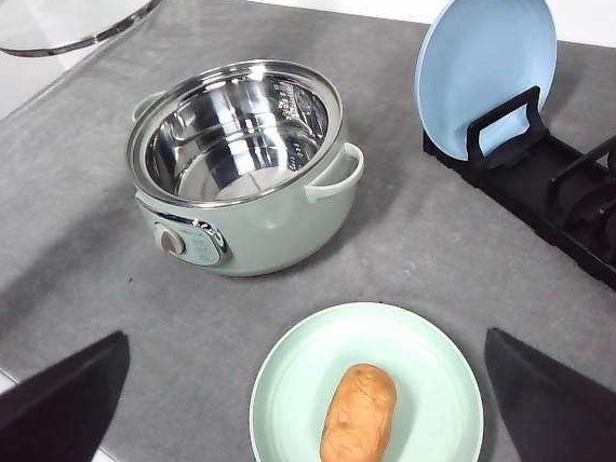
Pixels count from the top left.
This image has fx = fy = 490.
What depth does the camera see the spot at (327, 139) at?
489 millimetres.
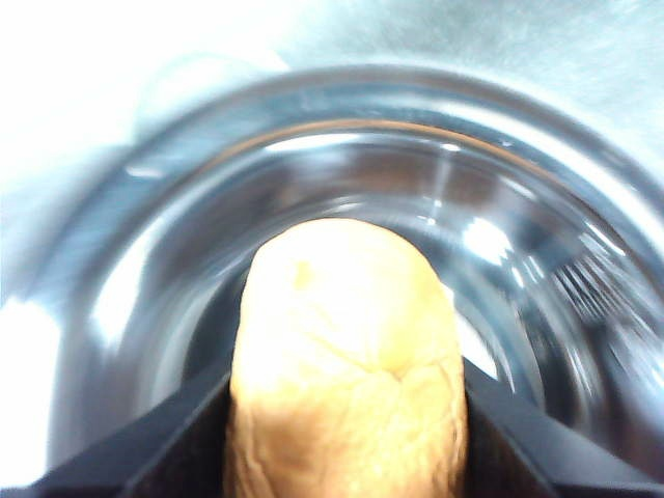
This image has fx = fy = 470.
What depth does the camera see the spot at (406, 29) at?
307 millimetres.
